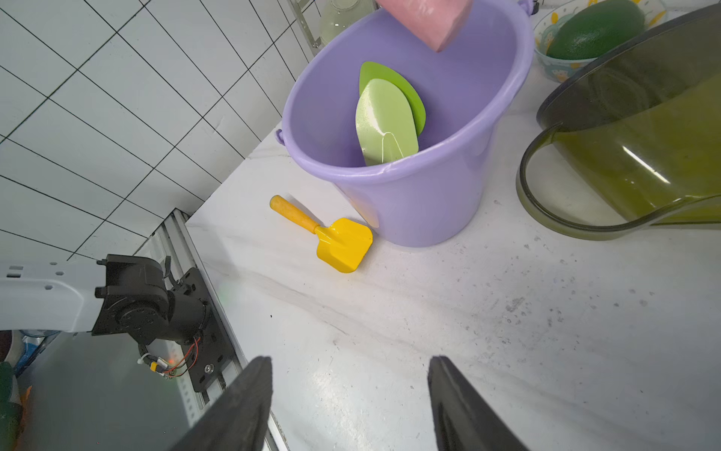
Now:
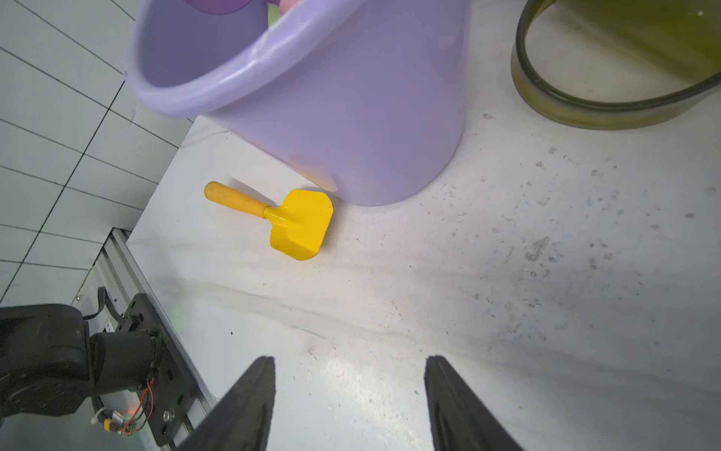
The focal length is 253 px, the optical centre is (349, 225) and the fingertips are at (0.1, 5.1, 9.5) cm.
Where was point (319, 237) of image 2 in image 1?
[358, 259]
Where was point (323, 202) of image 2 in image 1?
[366, 234]
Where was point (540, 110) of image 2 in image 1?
[530, 213]
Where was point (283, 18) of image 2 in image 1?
[401, 157]
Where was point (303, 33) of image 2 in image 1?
[412, 167]
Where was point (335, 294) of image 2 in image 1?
[361, 304]
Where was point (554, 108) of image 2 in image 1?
[539, 215]
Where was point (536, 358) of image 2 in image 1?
[501, 378]
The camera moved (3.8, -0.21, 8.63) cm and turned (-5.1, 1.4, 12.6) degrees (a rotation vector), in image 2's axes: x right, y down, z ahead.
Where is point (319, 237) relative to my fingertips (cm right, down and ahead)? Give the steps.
Same point in image 1: (358, 259)
Lens distortion: small
Corrected for the turn = (358, 259) rotated by (5.1, -1.4, -12.6) degrees = (356, 234)
Shift in x = 356 − 319 = 37 px
Pixels from centre = 356 − 349 = 7 px
Depth = (focal length × move right − pixels from centre × move ahead) / shift = (253 × 3.8 − 7 × 8.63) / 37 = (961.4 − 60.41) / 37 = 900.99 / 37 = 24.4 cm
Right of the camera ≈ -2.9 cm
Down from the camera ≈ 1.0 cm
From the fingertips = (right, down, depth) − fingertips = (-2.9, 1.0, 24.4) − (0.1, 5.1, 9.5) = (-3.0, -4.1, 14.9) cm
If I closed now, would that point be between the fingertips? no
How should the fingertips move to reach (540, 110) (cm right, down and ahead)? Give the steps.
Same point in image 1: (530, 213)
Lens distortion: small, but non-square pixels can throw off triangulation
Depth by eye ≈ 16.8 cm
Right of the camera ≈ 12.8 cm
Down from the camera ≈ -7.2 cm
From the fingertips = (right, down, depth) − fingertips = (12.8, -7.2, 16.8) − (0.1, 5.1, 9.5) = (12.7, -12.3, 7.3) cm
If I closed now, would that point be between the fingertips? no
